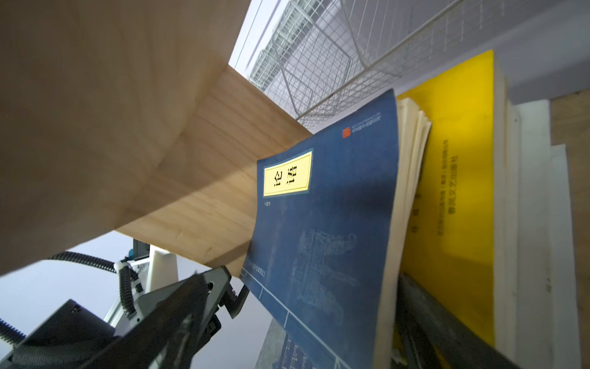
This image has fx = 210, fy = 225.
**Question:** Is the book at 336,187 left or right of the fingertips from this viewpoint?
1. left
2. right
**Answer:** 2. right

**Question:** depth check: moving the book at 336,187 to the yellow label at 285,176, does it go closer to the camera or farther from it?
1. farther
2. closer
**Answer:** 1. farther

